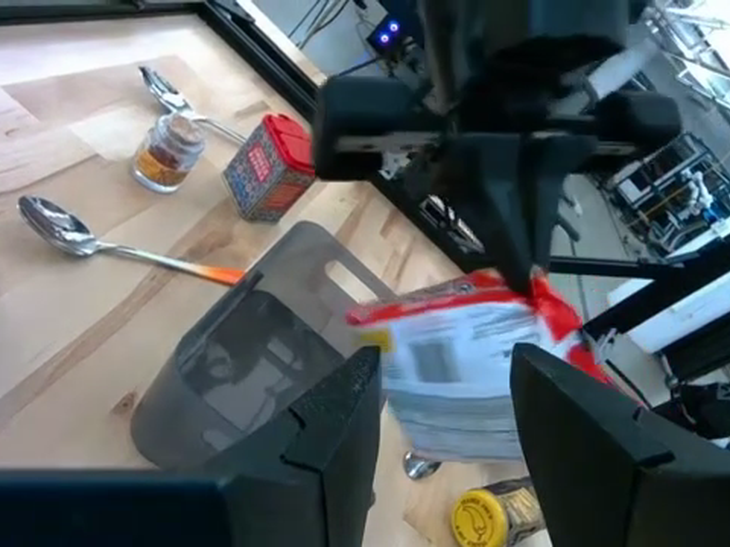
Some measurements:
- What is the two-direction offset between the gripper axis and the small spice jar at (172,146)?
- 193 mm left; 21 mm up.
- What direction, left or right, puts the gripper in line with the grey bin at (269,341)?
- Left.
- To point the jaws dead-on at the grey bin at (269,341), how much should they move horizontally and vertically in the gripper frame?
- 120 mm left; 129 mm down.
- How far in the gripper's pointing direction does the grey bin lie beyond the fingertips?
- 261 mm.
